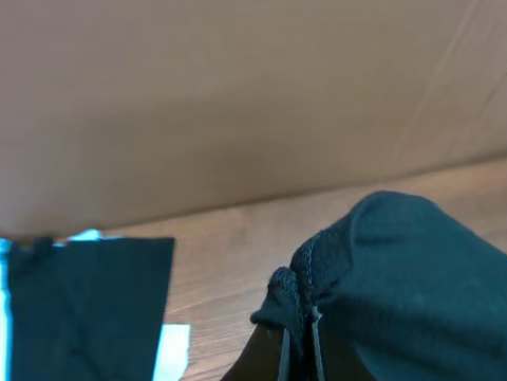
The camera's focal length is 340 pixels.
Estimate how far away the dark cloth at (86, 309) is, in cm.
50.6
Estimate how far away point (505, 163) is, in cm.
74.2
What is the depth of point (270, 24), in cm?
34.3
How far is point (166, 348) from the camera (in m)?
0.511
